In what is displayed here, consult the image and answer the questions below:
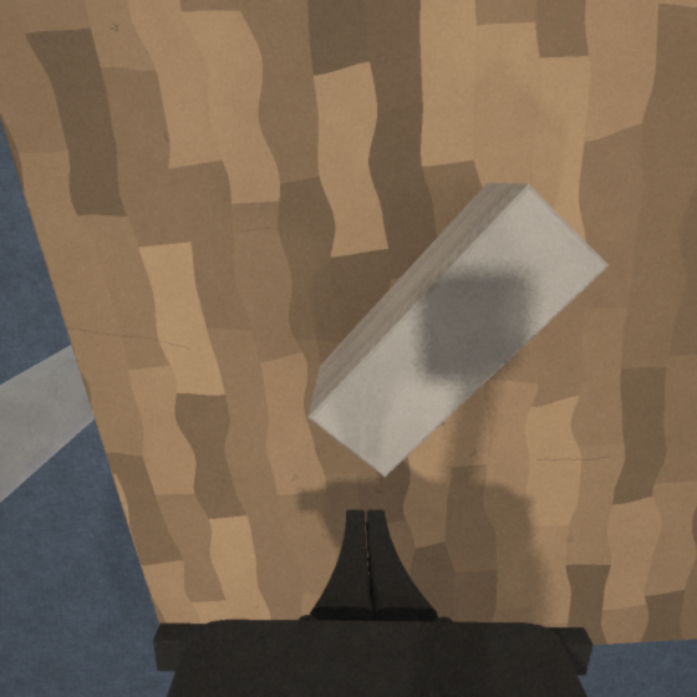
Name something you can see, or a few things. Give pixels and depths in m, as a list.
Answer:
- block (451, 322): 0.175 m

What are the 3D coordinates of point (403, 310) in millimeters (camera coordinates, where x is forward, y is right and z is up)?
(180, 20, 14)

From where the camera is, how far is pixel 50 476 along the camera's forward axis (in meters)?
1.179

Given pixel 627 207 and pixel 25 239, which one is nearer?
pixel 627 207

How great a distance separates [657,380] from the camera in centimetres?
24.2

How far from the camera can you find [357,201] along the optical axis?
0.716 feet

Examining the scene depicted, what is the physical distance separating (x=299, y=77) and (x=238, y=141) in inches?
1.44

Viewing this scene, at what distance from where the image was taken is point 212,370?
247mm

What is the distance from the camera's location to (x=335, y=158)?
0.213 meters

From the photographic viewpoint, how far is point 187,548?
0.284 metres

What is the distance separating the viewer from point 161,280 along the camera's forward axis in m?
0.233

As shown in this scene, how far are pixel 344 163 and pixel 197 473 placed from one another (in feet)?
0.585

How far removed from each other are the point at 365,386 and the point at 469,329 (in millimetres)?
44

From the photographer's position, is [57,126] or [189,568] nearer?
[57,126]

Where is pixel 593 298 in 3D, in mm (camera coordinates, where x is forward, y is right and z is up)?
(230, 115, 24)

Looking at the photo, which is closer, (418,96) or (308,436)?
(418,96)

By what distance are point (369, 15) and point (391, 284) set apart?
0.109m

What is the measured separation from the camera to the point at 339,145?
0.211 m
